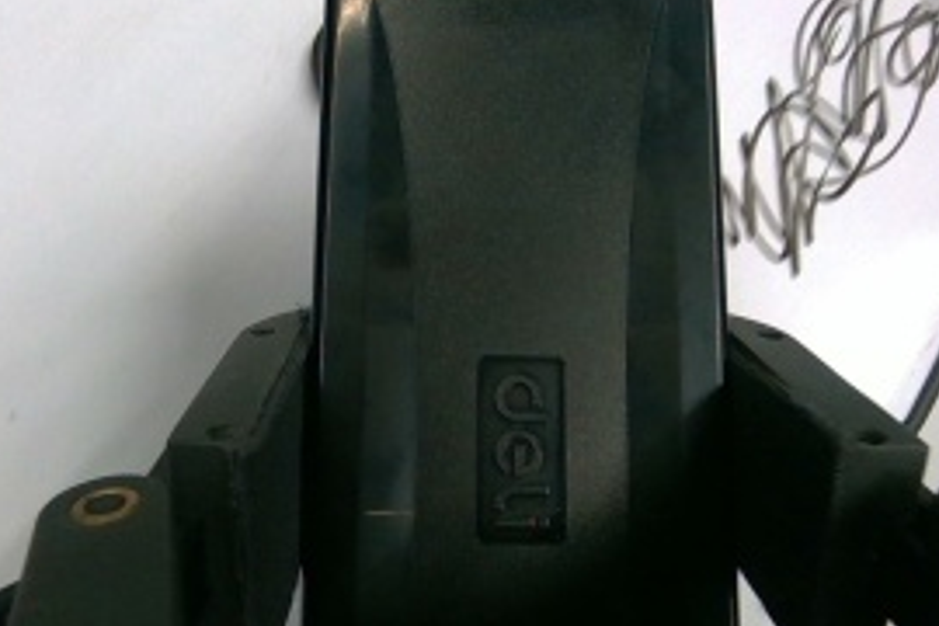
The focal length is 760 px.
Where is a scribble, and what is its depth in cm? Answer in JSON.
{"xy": [874, 33], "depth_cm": 19.6}
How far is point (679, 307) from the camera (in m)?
0.08
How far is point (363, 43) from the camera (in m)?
0.09
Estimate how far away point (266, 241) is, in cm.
16.8
